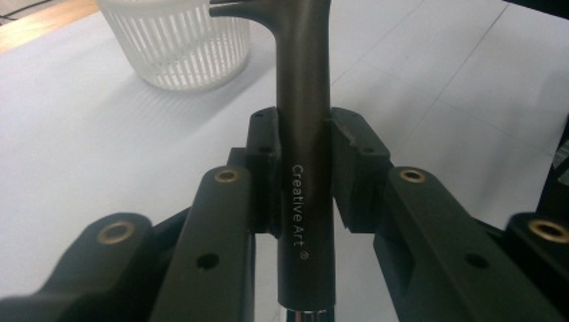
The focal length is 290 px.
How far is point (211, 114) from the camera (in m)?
0.272
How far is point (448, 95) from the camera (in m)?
0.295
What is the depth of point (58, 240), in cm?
20.3
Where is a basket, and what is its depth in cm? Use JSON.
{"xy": [177, 40], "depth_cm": 23.4}
